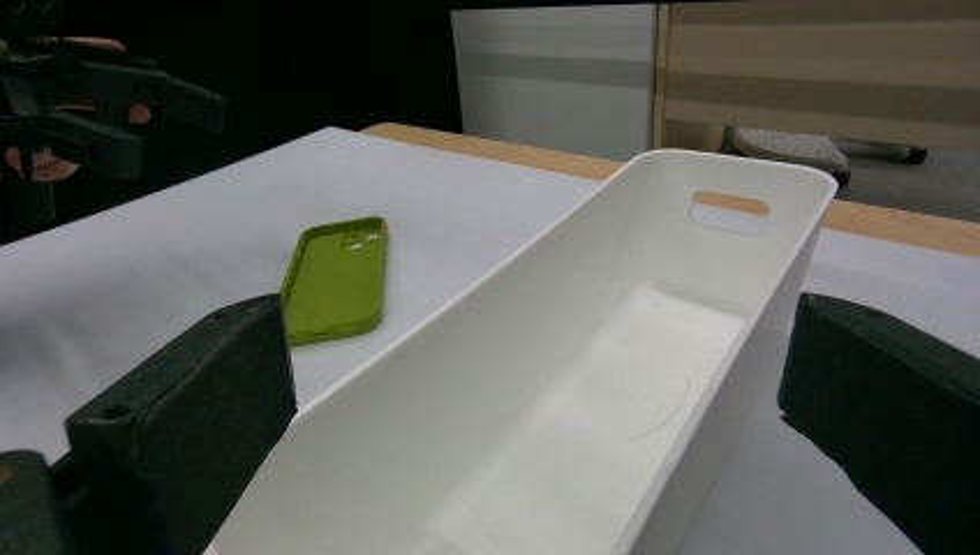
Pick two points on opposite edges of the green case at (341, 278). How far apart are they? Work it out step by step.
Actual size: about 8.1 cm
Edges: (280, 289), (385, 272)
Size in the image = sqrt((385 - 280)^2 + (289 - 272)^2) = 106 px
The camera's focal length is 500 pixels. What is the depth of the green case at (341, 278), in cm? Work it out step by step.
Distance from the camera = focal length * actual size / size in the image = 500 * 8.1 / 106 = 38.2 cm
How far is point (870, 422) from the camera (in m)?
0.07
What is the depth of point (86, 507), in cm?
5.5
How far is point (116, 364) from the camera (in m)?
0.33
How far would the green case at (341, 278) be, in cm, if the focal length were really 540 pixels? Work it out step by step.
Distance from the camera = focal length * actual size / size in the image = 540 * 8.1 / 106 = 41.3 cm
